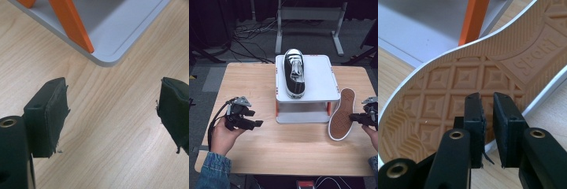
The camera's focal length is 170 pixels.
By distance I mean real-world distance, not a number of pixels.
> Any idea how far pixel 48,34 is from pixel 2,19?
0.065 metres
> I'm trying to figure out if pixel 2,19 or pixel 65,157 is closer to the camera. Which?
pixel 65,157
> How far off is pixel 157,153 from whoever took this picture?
0.189 metres
